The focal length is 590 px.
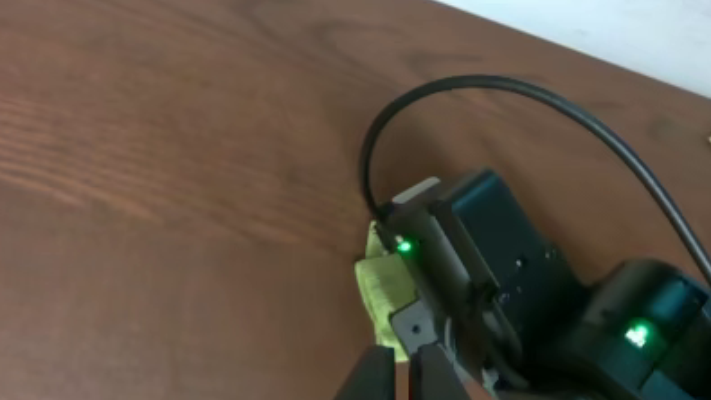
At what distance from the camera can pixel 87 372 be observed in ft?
1.49

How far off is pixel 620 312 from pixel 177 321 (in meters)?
0.36

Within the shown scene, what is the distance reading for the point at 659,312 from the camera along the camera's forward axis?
0.23 metres

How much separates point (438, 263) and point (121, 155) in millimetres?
344

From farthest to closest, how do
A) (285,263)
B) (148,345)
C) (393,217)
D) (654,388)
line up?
(285,263) → (148,345) → (393,217) → (654,388)

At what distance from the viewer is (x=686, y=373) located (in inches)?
8.51

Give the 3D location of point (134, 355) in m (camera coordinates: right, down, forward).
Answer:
(-0.168, 0.118, 0.466)

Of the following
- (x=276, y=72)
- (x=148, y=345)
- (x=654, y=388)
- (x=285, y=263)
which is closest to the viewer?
(x=654, y=388)

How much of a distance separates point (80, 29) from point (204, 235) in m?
0.23

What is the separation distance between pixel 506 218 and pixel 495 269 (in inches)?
1.04

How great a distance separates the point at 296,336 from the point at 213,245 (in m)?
0.10

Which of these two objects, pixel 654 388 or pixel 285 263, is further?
pixel 285 263

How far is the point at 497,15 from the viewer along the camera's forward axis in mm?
736

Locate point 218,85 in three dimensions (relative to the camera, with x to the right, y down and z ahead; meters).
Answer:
(-0.132, -0.112, 0.576)

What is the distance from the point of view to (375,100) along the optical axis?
62.2cm

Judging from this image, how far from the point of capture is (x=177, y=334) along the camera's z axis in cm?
48.0

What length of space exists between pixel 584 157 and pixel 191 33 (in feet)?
1.51

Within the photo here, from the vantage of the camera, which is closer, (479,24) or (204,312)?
(204,312)

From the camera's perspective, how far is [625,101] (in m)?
0.73

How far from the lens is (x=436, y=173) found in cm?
60.7

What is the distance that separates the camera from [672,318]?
227 millimetres

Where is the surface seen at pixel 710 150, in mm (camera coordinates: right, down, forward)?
(477, -66, 747)

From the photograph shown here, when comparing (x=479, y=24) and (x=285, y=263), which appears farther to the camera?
(x=479, y=24)
